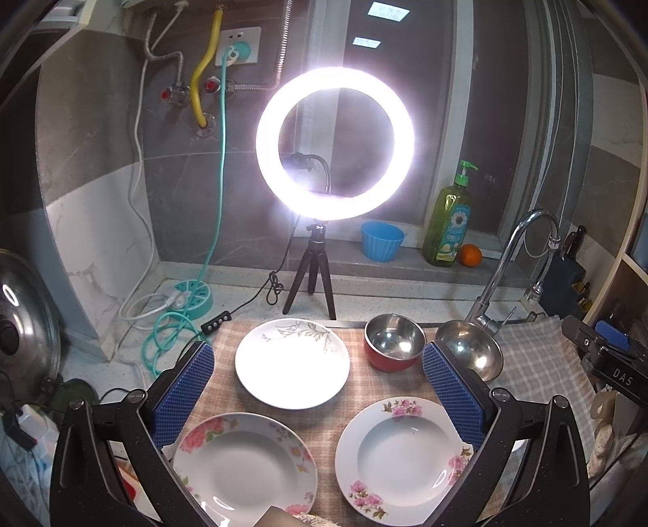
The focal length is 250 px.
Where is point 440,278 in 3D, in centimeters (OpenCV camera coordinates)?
(31.5, 2.4, 59.6)

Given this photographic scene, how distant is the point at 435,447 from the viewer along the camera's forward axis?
0.255 meters

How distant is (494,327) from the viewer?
433mm

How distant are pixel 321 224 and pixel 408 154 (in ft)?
0.640

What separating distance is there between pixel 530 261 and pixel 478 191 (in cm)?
30.0

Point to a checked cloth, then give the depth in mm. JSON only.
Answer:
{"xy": [356, 389], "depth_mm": 354}

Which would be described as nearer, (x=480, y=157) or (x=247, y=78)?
(x=247, y=78)

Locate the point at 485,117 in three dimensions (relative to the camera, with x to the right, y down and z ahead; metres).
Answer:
(0.466, -0.427, 0.488)

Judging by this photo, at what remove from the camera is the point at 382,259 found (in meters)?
0.584

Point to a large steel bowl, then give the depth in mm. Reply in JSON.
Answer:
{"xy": [470, 348], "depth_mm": 382}

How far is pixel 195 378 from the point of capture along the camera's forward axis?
87 millimetres

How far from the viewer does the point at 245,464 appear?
0.773 feet

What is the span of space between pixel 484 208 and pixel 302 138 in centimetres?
59.7

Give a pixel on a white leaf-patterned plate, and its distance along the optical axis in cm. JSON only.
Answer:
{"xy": [291, 363], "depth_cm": 38.8}

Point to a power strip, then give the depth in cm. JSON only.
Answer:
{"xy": [186, 292], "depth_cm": 50.1}

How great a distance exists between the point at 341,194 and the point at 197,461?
1.482 ft

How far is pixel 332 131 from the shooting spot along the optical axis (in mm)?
517

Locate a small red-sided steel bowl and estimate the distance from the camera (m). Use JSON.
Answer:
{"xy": [395, 342], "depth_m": 0.421}

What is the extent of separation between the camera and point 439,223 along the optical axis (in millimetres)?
559

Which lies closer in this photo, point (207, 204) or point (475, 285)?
point (207, 204)

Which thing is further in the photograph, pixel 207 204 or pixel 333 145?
pixel 333 145

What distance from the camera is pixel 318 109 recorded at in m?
0.483

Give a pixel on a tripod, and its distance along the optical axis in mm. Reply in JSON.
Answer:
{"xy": [316, 255], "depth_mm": 459}
